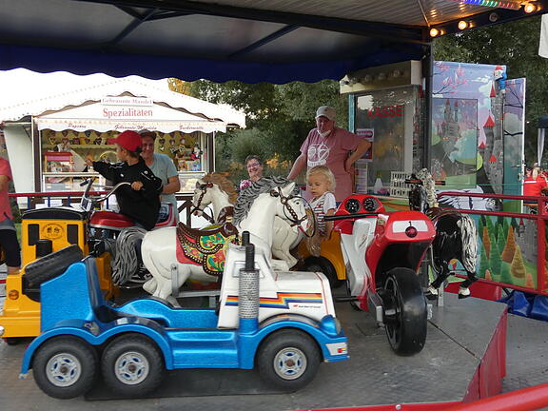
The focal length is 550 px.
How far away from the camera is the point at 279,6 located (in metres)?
5.05

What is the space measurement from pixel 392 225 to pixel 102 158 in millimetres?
8655

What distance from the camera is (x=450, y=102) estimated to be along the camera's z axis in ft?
31.3

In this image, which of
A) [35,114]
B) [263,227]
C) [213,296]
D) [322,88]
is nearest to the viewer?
[263,227]

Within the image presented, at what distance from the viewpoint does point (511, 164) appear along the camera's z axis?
420 inches

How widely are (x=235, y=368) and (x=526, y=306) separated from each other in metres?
4.04

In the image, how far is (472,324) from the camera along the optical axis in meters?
4.12

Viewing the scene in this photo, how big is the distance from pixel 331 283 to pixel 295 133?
16.6m

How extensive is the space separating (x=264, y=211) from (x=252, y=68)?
400cm

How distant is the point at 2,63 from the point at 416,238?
467 cm

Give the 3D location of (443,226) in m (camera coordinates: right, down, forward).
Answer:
(1.26, 0.16, 4.13)

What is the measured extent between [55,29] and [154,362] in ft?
13.5

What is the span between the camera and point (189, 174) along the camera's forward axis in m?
13.2

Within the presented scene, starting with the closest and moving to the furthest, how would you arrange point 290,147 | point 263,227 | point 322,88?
point 263,227, point 322,88, point 290,147

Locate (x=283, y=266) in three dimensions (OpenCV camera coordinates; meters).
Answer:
(0.07, 0.44, 3.95)

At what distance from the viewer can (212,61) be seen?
686 cm

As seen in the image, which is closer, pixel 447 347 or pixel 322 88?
pixel 447 347

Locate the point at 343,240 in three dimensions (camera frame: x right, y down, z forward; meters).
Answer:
(0.55, 0.27, 4.34)

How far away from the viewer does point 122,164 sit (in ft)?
13.9

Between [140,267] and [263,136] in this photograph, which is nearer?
[140,267]

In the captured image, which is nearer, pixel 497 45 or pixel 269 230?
pixel 269 230

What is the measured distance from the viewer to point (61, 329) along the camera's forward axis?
270 cm

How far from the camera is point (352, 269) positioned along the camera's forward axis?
4.06m
